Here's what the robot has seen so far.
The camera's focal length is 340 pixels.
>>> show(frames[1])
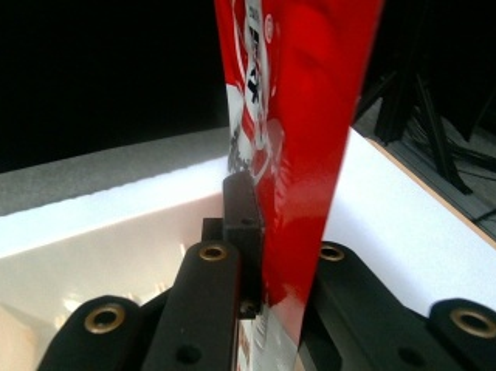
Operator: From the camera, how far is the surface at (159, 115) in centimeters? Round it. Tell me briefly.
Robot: Depth: 119 centimetres.
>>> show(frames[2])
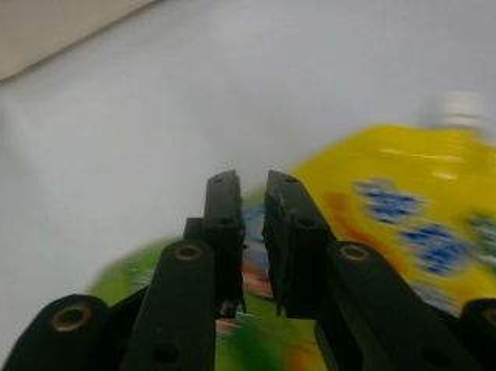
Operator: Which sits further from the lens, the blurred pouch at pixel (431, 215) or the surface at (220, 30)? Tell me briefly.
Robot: The farther one is the surface at (220, 30).
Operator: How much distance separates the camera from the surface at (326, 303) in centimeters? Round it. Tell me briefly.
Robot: Approximately 7 centimetres.
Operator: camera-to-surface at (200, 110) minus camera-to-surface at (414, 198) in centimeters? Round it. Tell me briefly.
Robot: I'd say 4 centimetres.
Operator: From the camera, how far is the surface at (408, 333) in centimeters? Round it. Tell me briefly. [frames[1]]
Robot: About 5 centimetres from the camera.
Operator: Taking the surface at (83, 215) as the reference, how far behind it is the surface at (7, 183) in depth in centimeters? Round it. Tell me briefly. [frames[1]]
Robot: 98 centimetres.
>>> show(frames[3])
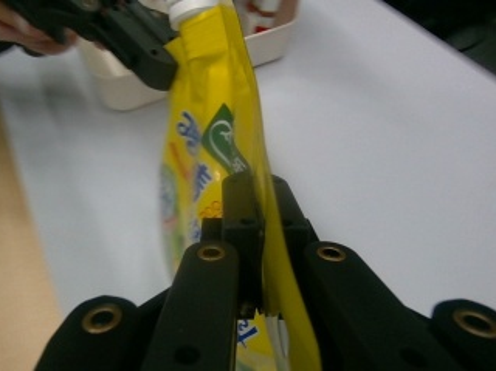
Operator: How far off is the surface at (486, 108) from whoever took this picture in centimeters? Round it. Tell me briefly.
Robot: Estimated at 38 centimetres.
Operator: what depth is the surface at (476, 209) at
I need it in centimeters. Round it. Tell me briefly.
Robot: Around 31 centimetres.
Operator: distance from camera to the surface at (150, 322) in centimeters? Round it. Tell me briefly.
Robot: Somewhere near 6 centimetres.
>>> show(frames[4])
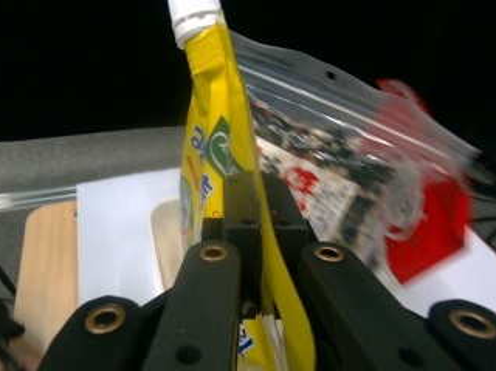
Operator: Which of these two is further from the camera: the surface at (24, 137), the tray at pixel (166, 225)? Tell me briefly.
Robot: The surface at (24, 137), it's more distant.
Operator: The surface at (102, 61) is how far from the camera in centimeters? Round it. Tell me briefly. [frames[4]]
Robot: I'd say 110 centimetres.
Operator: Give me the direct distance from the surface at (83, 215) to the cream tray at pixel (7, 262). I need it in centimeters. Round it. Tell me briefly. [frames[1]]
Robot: It's about 14 centimetres.
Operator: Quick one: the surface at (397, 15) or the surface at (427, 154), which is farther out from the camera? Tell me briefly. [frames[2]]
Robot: I'd go with the surface at (397, 15).
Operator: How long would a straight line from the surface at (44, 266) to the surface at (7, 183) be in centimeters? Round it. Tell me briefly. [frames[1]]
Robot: About 141 centimetres, straight-line.
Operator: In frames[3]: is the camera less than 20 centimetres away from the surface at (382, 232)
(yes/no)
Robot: No
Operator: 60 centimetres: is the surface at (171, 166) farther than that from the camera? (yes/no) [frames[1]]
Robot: Yes
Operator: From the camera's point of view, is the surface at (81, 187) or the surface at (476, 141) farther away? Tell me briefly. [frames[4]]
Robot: My answer is the surface at (476, 141).
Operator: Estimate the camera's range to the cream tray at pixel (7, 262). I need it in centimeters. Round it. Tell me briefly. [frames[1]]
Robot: 19 centimetres.
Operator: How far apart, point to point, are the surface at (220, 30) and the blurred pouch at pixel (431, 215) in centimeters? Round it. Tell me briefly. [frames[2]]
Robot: Roughly 16 centimetres in a straight line.
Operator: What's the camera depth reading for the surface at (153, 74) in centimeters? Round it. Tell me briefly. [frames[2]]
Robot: 20 centimetres.
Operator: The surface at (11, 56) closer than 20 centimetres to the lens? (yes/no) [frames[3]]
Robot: No
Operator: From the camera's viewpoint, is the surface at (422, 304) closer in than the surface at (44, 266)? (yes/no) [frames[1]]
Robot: No
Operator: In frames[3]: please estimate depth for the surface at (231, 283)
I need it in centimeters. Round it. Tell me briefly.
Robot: Estimated at 6 centimetres.
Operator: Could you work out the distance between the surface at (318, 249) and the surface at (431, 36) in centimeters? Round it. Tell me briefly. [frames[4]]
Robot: Around 148 centimetres, point to point.
